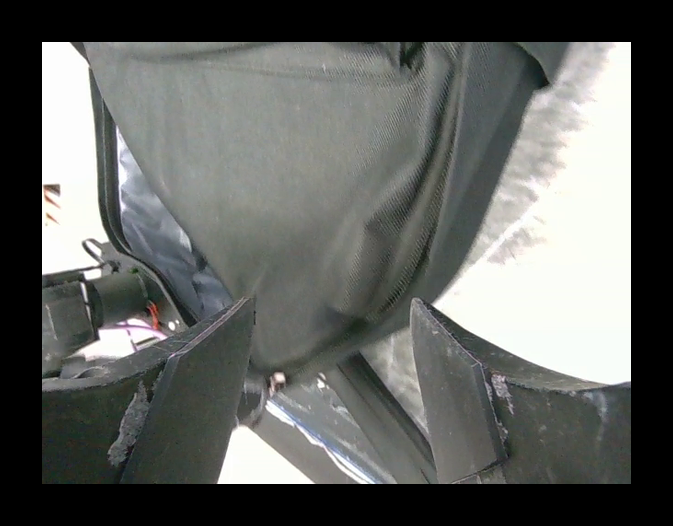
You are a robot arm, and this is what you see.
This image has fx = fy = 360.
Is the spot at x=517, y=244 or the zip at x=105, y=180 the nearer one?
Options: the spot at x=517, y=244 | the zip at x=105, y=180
the spot at x=517, y=244
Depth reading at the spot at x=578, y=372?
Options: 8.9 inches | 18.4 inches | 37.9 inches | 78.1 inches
8.9 inches
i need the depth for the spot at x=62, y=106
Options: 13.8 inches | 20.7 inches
20.7 inches
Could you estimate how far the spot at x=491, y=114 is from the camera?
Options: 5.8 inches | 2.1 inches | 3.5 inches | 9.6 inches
5.8 inches
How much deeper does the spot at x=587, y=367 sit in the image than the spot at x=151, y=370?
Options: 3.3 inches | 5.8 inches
5.8 inches
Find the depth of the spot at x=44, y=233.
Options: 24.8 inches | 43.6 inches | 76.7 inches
24.8 inches
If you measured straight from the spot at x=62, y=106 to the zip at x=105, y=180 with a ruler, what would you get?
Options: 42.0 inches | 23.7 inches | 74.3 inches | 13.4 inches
13.4 inches
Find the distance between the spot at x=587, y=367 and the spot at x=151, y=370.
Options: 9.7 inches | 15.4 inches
9.7 inches
